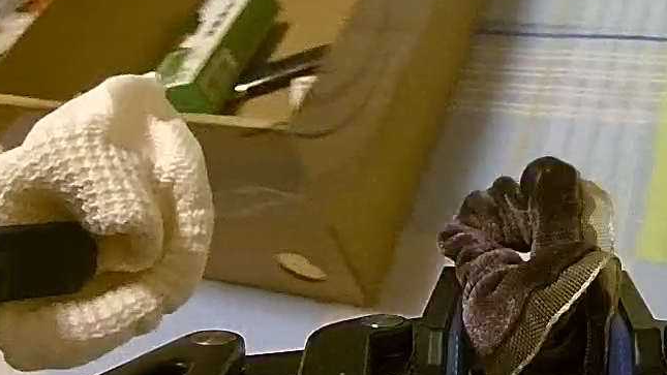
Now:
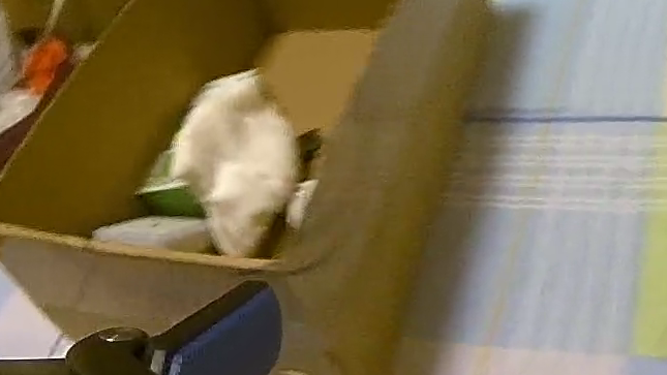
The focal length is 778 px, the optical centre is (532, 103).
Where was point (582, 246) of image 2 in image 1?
[590, 153]
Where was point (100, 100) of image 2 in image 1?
out of view
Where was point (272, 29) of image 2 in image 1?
out of view
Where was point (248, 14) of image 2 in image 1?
out of view
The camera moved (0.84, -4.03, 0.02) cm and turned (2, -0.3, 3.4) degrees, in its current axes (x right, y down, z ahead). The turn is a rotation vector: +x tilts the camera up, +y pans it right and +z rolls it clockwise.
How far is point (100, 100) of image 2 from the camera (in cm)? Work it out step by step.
Match in image 1: out of view, so can't triangulate
Depth by eye: about 45.0 cm
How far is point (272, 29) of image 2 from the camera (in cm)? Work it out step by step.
Match in image 1: out of view, so can't triangulate
Depth by eye: about 65.0 cm
